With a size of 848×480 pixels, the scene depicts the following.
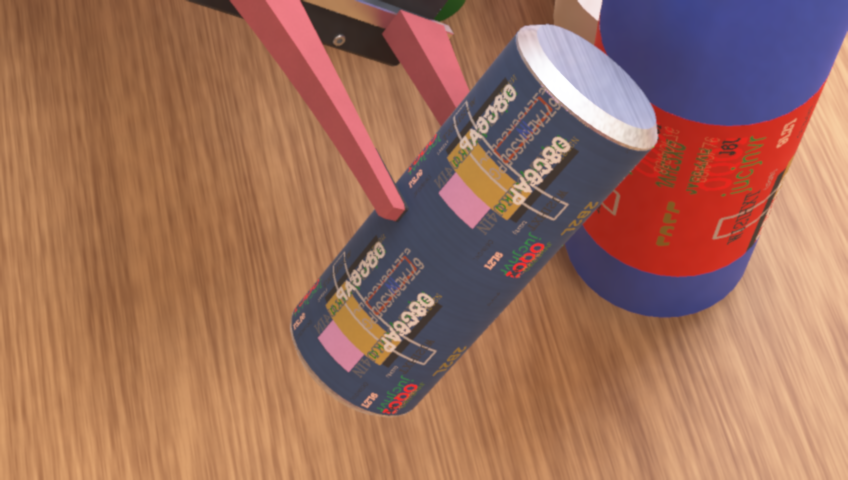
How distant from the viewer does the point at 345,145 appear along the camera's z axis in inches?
17.04

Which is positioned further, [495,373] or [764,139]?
[495,373]

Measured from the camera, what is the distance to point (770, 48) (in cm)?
45.2

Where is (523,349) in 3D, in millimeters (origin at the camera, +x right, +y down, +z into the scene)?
(45, 49, 618)

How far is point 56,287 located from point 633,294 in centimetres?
26.3

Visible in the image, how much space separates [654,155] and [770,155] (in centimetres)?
4.3

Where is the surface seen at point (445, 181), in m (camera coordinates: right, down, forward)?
(0.006, -0.018, 0.411)

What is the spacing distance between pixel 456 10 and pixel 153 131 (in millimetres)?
167

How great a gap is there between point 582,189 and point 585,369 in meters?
0.224

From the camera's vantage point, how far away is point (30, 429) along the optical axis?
23.60 inches

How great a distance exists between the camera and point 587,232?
60.2 cm

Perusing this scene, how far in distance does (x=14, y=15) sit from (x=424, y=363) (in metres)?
0.379

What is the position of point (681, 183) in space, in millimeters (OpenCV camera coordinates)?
(99, -22, 527)

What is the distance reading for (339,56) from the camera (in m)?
0.698

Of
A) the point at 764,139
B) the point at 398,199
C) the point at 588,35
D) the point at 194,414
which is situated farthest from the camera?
the point at 588,35

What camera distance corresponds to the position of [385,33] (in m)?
0.528

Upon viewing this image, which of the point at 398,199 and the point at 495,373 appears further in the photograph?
the point at 495,373

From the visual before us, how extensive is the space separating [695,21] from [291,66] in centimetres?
13.3

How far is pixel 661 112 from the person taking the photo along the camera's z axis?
1.625ft

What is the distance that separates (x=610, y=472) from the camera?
589mm

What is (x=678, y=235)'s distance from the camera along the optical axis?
56.0 cm

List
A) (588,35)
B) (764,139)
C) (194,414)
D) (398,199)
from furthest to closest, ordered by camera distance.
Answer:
(588,35) > (194,414) > (764,139) > (398,199)
